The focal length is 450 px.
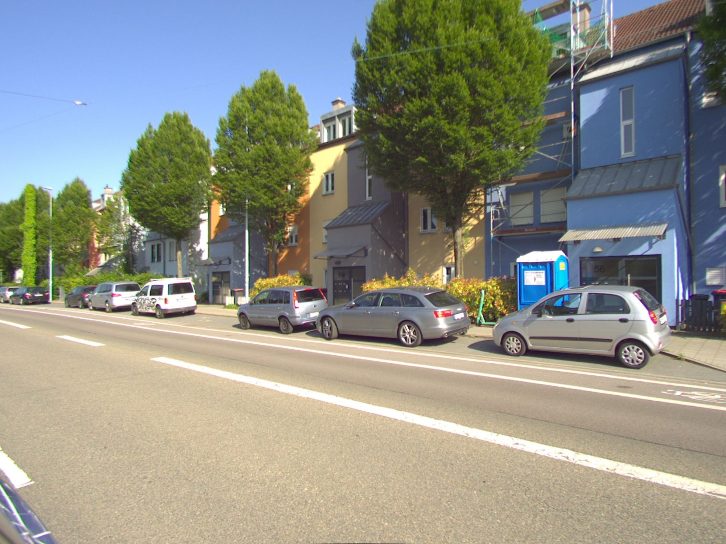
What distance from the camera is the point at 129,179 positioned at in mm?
29913

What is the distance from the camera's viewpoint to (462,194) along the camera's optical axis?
16019 mm

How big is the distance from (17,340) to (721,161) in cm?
2103

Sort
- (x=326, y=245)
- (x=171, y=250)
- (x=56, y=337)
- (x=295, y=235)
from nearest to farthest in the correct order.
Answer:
(x=56, y=337) < (x=326, y=245) < (x=295, y=235) < (x=171, y=250)

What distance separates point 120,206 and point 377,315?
30.5 metres

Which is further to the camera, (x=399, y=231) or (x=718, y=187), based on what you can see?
(x=399, y=231)

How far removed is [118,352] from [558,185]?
1525 cm

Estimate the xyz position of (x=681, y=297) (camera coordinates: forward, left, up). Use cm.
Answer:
(1285, -905, -70)

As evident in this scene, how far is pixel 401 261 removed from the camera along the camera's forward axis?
21585 millimetres

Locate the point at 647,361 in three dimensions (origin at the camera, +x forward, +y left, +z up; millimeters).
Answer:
(8385, -5273, -1616)

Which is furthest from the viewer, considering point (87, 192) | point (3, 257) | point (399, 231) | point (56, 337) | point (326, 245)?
point (3, 257)

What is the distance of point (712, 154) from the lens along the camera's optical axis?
45.8 feet

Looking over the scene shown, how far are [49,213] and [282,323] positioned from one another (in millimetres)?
38637

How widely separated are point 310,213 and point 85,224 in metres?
28.0

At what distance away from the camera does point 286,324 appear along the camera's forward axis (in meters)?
15.0

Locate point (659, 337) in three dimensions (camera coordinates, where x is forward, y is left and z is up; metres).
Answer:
(8.25, -5.40, -1.16)

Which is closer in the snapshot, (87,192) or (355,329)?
(355,329)

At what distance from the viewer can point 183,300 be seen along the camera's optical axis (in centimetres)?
2204

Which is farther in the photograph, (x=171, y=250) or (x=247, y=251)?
(x=171, y=250)

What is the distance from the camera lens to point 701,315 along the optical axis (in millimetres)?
12104

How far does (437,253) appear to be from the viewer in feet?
67.9

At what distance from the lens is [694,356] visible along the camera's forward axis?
9007 mm

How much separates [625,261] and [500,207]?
597 centimetres
